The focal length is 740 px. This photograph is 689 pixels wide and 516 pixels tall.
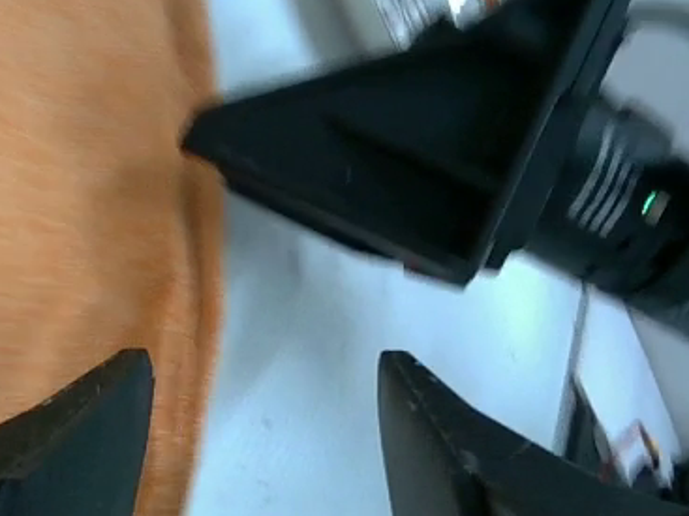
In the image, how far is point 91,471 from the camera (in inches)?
4.08

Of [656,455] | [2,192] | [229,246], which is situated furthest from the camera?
[656,455]

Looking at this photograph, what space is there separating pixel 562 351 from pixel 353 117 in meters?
0.425

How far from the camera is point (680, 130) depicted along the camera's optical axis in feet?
2.138

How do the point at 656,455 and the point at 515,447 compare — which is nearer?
the point at 515,447

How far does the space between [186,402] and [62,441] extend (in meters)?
0.135

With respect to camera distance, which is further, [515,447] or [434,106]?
[434,106]

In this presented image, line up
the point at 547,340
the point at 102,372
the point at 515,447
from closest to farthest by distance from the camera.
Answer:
the point at 515,447 < the point at 102,372 < the point at 547,340

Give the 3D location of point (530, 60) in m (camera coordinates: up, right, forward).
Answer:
(0.051, 0.047, 0.193)

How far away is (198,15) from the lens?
0.268 meters

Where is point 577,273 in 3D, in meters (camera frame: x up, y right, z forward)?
(-0.005, 0.078, 0.253)

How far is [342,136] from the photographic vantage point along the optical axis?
0.629ft

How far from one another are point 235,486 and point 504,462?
0.615ft

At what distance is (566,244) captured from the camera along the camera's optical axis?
0.790 feet

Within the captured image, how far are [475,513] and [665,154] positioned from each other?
0.639ft

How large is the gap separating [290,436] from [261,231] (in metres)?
0.083

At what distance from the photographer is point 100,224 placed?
0.214 m

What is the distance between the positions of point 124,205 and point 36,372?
0.062 meters

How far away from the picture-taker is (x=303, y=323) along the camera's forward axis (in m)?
0.311

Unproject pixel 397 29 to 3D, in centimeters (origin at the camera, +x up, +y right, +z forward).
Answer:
(13.5, 3.0, 44.2)

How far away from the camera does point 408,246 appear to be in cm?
19.1

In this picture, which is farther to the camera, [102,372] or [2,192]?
[2,192]

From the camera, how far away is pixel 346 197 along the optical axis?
19.3cm
